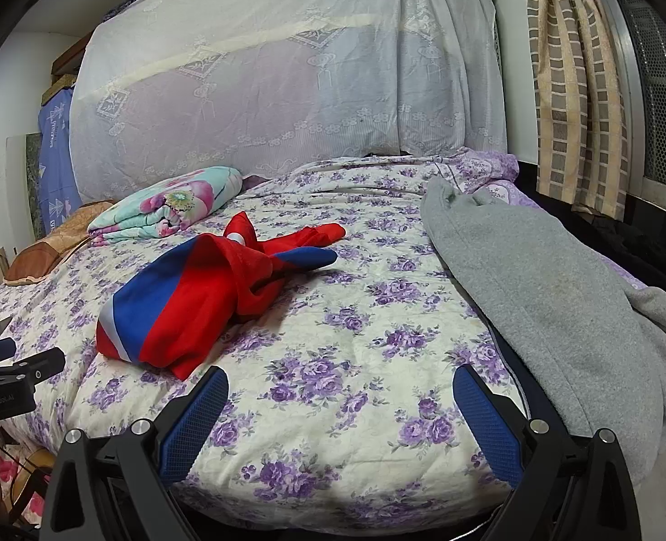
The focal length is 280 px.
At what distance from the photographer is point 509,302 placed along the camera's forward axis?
0.791 ft

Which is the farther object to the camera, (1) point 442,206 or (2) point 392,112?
(2) point 392,112

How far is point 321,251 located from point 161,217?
53.2 cm

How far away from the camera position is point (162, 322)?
22.0 centimetres

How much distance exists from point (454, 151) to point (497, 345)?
0.875 m

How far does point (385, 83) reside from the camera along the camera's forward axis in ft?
2.609

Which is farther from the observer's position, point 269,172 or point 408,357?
point 269,172

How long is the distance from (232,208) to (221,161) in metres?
0.275

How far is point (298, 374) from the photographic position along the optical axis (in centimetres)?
22.6

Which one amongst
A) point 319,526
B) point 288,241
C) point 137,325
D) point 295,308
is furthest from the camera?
point 288,241

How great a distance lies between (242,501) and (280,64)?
3.760 feet

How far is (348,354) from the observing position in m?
0.255

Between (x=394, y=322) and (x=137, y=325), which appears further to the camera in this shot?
(x=394, y=322)

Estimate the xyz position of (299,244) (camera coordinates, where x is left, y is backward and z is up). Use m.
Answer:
(0.061, -0.500, 0.047)

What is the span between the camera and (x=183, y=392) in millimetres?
205

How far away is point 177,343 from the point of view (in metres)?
0.221

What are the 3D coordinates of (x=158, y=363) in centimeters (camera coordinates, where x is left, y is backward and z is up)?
(16.3, -21.3, -8.3)

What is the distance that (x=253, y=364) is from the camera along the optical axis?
0.777ft

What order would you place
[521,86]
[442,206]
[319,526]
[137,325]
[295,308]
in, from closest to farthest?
[319,526], [137,325], [295,308], [442,206], [521,86]

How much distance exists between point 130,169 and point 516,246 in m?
1.343

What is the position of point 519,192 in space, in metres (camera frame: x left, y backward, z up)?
(-0.569, -0.699, 0.250)

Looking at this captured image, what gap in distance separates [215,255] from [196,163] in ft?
3.041

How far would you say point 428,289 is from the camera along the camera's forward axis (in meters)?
0.350
